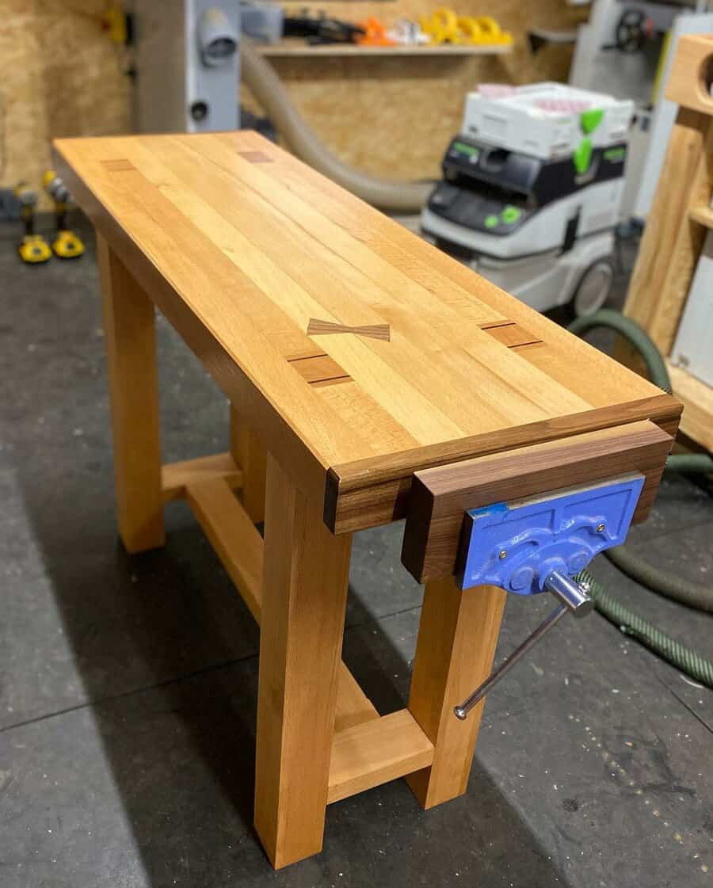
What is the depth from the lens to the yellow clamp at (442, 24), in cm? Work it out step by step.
Opposite edges: (420, 26), (459, 26)
Physical span parallel to the image plane: about 17.3 cm
Apparent span = 459 - 420 = 39 px
Focal length: about 850 px
Distance from the camera = focal length * physical span / apparent span = 850 * 17.3 / 39 = 377.1 cm
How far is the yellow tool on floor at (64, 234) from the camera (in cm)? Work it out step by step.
Opposite edges: (46, 173), (72, 260)
Physical span parallel to the image plane: about 35.6 cm
Apparent span = sqrt((72 - 46)^2 + (260 - 173)^2) = 91 px
Distance from the camera = focal length * physical span / apparent span = 850 * 35.6 / 91 = 332.5 cm
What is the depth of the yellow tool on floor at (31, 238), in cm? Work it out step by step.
Opposite edges: (17, 187), (39, 264)
Physical span parallel to the image plane: about 31.2 cm
Apparent span = sqrt((39 - 17)^2 + (264 - 187)^2) = 80 px
Distance from the camera = focal length * physical span / apparent span = 850 * 31.2 / 80 = 331.5 cm
